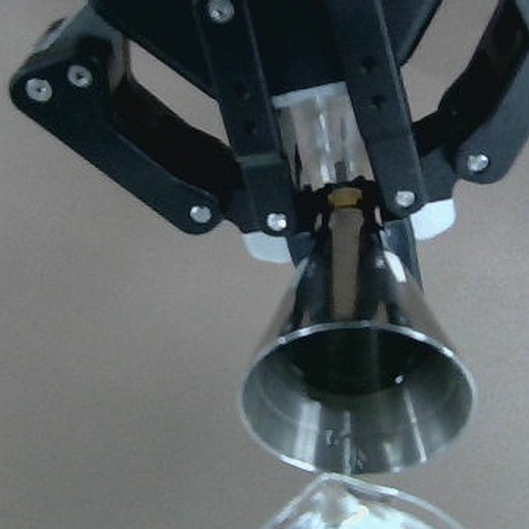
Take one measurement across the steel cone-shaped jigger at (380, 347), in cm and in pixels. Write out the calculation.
Actual size ≈ 5.4 cm
Endpoints: (319, 470), (414, 280)
Apparent size = √((414 - 319)² + (470 - 280)²) = 212 px
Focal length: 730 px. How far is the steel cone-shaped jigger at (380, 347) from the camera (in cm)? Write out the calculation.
Depth = focal length · actual size / apparent size = 730 · 5.4 / 212 = 18.6 cm
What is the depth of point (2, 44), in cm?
34.3
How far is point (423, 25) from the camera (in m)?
0.154
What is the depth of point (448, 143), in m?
0.169
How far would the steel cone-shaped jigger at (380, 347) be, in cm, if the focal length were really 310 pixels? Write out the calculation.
Depth = focal length · actual size / apparent size = 310 · 5.4 / 212 = 7.9 cm
